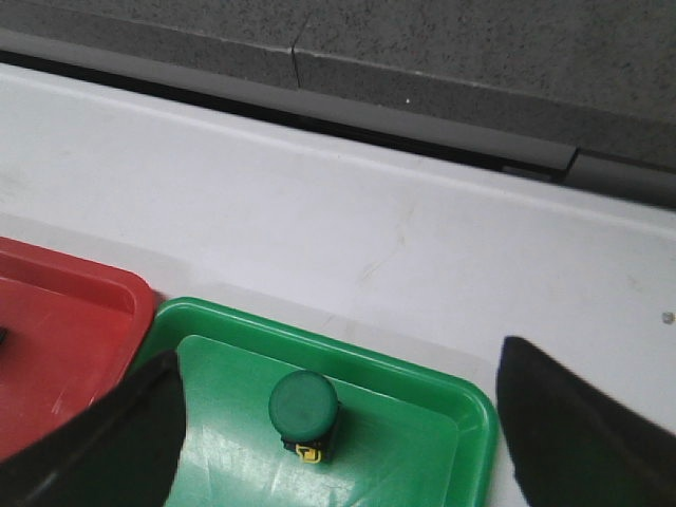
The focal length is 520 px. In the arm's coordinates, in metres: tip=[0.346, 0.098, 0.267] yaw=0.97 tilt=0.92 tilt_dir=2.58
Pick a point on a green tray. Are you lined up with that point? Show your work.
Green tray: pixel (416, 430)
Going straight down, the gripper lands at: (369, 503)
Error right in the picture ≈ 0.034 m
Error up in the picture ≈ 0.043 m
Picture right, in the arm's axes = (cos(yaw), sin(yaw)) = (cos(0.97), sin(0.97)) = (0.565, 0.825)
Picture up, in the arm's axes = (-sin(yaw), cos(yaw)) = (-0.825, 0.565)
Move = error right × picture right + error up × picture up = 0.034 × (0.565, 0.825) + 0.043 × (-0.825, 0.565) = (-0.016, 0.052) m
Target = tip + move = (0.346, 0.098) + (-0.016, 0.052) = (0.330, 0.150) m
Distance to move = √((-0.016)² + 0.052²) = 0.054 m
Lined up (within 0.02 m)? 0.054 ≥ 0.02, so no
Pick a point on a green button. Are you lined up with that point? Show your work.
Green button: pixel (303, 400)
Going straight down, the gripper lands at: (369, 503)
Error right in the picture ≈ -0.032 m
Error up in the picture ≈ 0.043 m
Picture right, in the arm's axes = (cos(yaw), sin(yaw)) = (cos(0.97), sin(0.97)) = (0.565, 0.825)
Picture up, in the arm's axes = (-sin(yaw), cos(yaw)) = (-0.825, 0.565)
Move = error right × picture right + error up × picture up = -0.032 × (0.565, 0.825) + 0.043 × (-0.825, 0.565) = (-0.054, -0.002) m
Target = tip + move = (0.346, 0.098) + (-0.054, -0.002) = (0.292, 0.096) m
Distance to move = √((-0.054)² + (-0.002)²) = 0.054 m
Lined up (within 0.02 m)? 0.054 ≥ 0.02, so no
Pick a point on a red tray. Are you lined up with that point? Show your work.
Red tray: pixel (76, 316)
Going straight down, the gripper lands at: (369, 503)
Error right in the picture ≈ -0.220 m
Error up in the picture ≈ 0.133 m
Picture right, in the arm's axes = (cos(yaw), sin(yaw)) = (cos(0.97), sin(0.97)) = (0.565, 0.825)
Picture up, in the arm's axes = (-sin(yaw), cos(yaw)) = (-0.825, 0.565)
Move = error right × picture right + error up × picture up = -0.220 × (0.565, 0.825) + 0.133 × (-0.825, 0.565) = (-0.234, -0.106) m
Target = tip + move = (0.346, 0.098) + (-0.234, -0.106) = (0.112, -0.008) m
Distance to move = √((-0.234)² + (-0.106)²) = 0.257 m
Lined up (within 0.02 m)? 0.257 ≥ 0.02, so no
